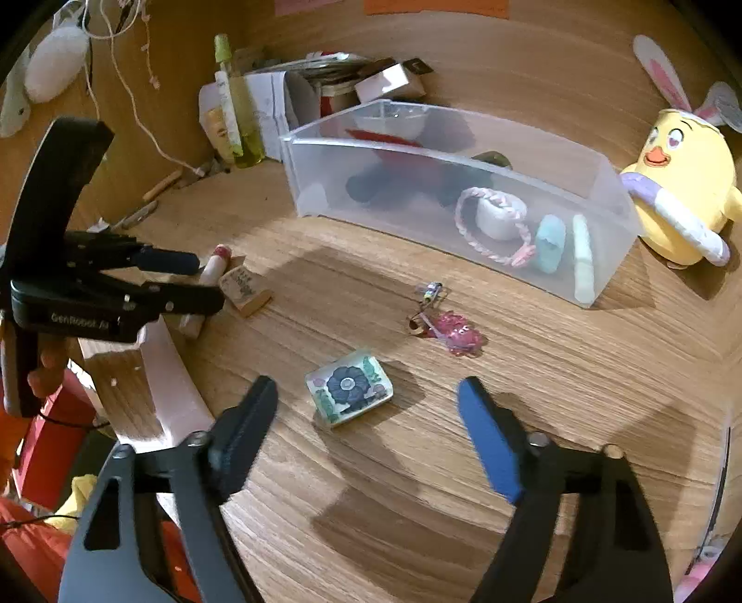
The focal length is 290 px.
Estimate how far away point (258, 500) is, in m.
0.10
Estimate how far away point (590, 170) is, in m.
0.19
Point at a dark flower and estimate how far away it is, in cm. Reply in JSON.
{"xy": [350, 394], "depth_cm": 12.4}
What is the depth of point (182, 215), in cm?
29.0
